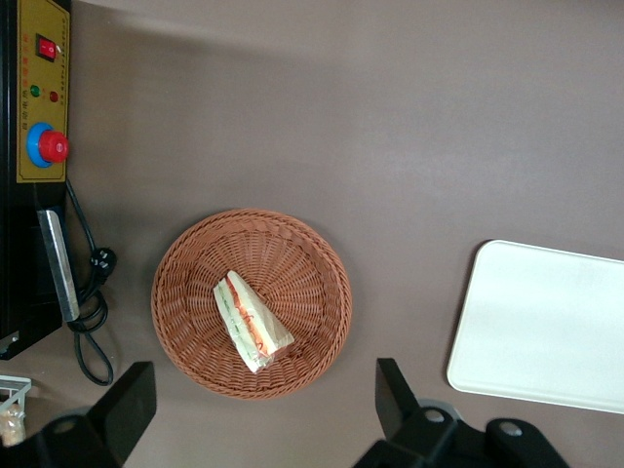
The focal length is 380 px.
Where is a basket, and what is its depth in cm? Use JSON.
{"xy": [194, 283], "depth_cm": 58.8}
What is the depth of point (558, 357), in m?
0.65
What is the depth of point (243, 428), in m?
0.65
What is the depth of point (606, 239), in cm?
61.5
